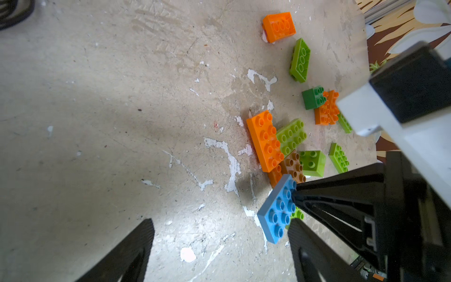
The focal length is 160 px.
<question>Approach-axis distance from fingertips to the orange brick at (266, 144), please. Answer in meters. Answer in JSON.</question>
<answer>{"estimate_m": 0.100}</answer>
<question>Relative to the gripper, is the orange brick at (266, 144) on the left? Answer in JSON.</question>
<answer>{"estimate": false}</answer>
